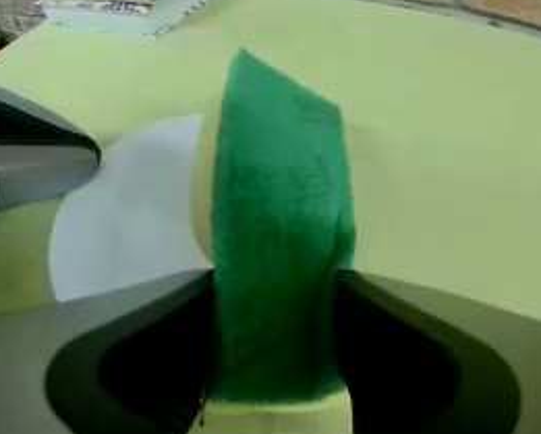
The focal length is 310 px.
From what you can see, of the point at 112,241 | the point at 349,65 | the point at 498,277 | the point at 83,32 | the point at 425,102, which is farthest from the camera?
the point at 83,32

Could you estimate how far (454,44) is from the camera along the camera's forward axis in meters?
0.25

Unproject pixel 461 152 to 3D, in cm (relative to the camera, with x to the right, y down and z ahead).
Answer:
(12.8, -3.7, 18.8)

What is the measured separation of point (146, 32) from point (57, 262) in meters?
0.26

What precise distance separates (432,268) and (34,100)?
1.206ft

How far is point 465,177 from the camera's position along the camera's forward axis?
0.585 feet

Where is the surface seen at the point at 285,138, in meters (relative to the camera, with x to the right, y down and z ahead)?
(0.006, -0.030, 0.119)

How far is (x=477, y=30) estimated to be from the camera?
259 mm

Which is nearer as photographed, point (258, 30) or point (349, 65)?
point (349, 65)

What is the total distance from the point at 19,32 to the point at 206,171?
3.494 ft

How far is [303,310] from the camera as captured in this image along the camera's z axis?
4.02 inches

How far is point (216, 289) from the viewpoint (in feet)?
0.29

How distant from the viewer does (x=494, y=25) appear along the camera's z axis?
0.26 metres

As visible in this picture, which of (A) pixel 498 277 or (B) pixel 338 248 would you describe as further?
(A) pixel 498 277

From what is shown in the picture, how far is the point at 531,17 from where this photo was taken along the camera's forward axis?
23.4cm

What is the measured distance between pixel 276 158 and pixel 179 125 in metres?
0.13

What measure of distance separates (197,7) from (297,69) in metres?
0.19

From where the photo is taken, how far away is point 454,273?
15.4cm

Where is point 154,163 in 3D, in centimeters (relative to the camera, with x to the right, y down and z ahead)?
(-7.8, -3.3, 20.3)

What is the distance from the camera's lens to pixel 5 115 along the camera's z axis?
0.15 m

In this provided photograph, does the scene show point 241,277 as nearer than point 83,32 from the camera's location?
Yes

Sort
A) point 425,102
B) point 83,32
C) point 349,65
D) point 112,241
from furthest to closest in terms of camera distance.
1. point 83,32
2. point 349,65
3. point 425,102
4. point 112,241

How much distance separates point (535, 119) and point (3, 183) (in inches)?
13.86
